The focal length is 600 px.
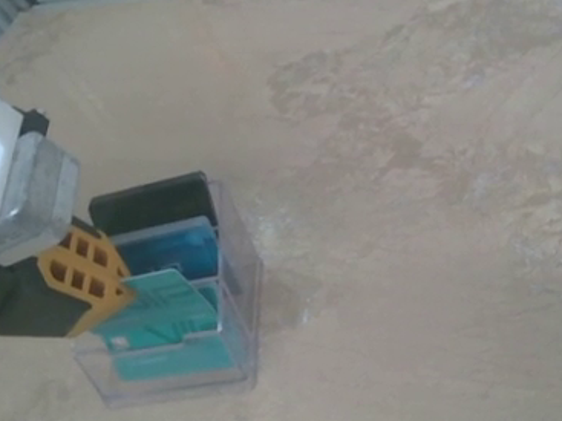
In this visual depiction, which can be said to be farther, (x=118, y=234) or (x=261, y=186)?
(x=261, y=186)

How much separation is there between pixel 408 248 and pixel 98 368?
0.209 m

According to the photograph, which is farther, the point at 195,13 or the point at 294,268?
the point at 195,13

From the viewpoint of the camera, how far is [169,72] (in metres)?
0.608

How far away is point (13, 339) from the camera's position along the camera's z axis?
1.516ft

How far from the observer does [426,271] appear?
36.5cm

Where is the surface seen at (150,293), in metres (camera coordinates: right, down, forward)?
(-0.075, 0.048, 0.350)

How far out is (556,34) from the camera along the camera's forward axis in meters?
0.447

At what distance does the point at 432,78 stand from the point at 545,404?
0.264m

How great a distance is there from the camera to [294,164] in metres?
0.463

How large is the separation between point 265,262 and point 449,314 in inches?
5.24

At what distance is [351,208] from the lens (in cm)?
41.8

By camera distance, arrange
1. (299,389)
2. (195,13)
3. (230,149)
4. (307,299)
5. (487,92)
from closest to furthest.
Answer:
(299,389) → (307,299) → (487,92) → (230,149) → (195,13)

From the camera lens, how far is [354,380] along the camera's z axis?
0.339 metres

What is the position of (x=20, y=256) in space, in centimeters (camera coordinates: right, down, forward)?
(-10.8, 1.9, 25.3)

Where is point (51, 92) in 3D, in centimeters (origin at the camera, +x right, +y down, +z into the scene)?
(-24.9, -12.7, 67.2)

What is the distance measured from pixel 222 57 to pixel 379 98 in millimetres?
185

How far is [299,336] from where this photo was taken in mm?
370

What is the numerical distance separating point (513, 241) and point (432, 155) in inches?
3.62

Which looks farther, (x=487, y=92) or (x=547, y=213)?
(x=487, y=92)

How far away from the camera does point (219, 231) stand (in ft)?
1.209

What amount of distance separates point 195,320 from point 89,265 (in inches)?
3.03

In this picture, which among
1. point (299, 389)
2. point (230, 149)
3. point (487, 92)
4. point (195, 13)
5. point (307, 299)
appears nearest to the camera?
point (299, 389)
